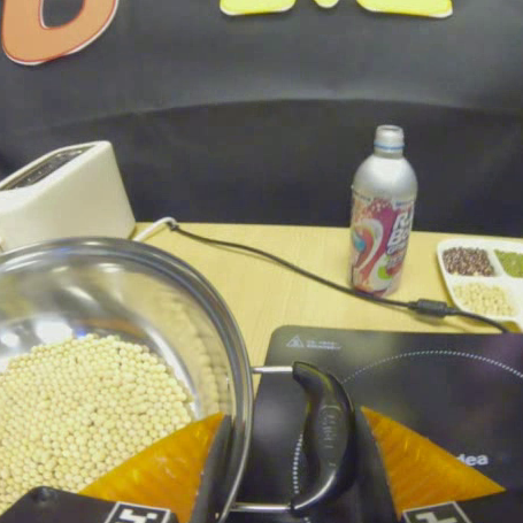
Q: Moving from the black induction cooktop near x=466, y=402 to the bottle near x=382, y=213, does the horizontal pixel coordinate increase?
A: No.
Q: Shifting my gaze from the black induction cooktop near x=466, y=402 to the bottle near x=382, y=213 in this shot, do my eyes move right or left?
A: Left.
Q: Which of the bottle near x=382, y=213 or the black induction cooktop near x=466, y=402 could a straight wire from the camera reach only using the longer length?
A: The bottle.
